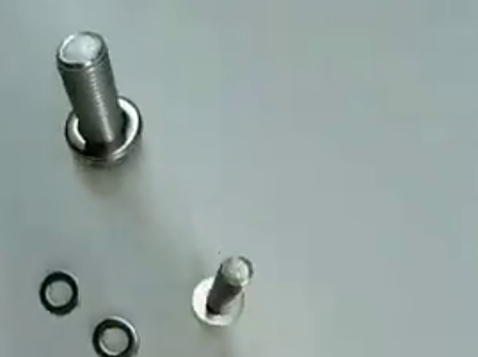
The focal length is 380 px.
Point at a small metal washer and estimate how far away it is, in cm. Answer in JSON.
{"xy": [105, 324], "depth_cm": 15.2}
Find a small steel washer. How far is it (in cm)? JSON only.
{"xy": [59, 277], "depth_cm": 15.8}
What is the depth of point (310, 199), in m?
0.172
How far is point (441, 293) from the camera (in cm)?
15.6
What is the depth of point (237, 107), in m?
0.191
